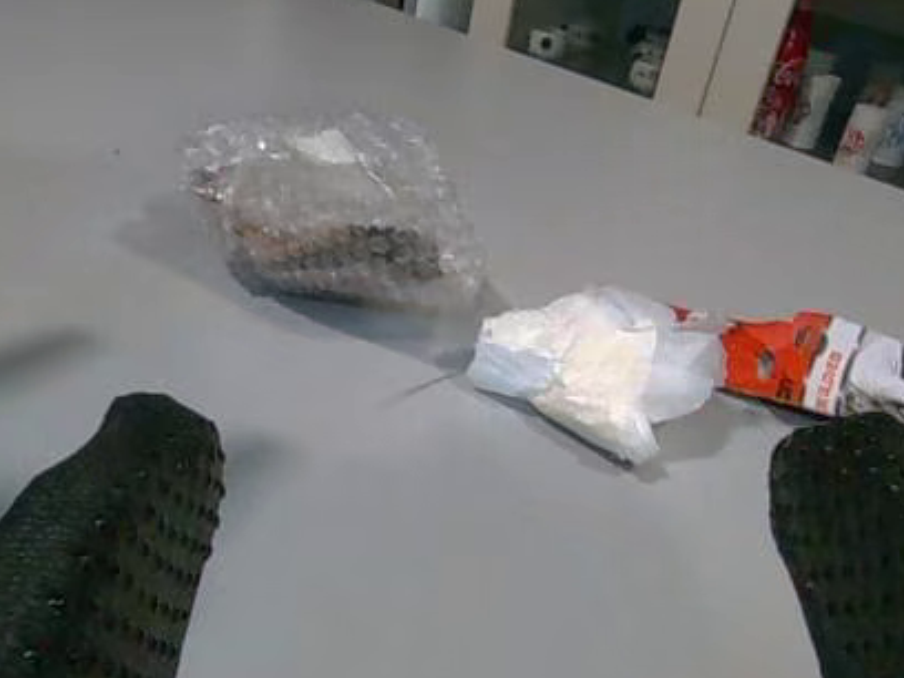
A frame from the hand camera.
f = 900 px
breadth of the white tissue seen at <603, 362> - 0.067 meters
